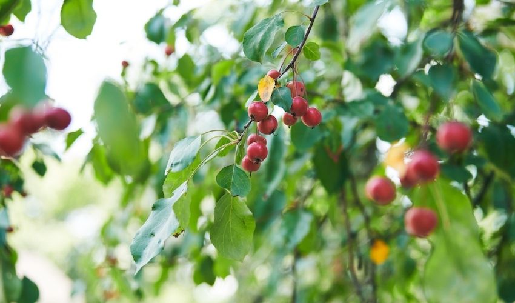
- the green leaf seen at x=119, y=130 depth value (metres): 0.32
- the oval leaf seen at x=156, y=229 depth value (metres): 0.45
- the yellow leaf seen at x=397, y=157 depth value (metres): 0.40
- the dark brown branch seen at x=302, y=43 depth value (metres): 0.45
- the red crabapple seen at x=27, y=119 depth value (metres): 0.34
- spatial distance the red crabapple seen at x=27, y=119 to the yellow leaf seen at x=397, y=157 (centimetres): 20
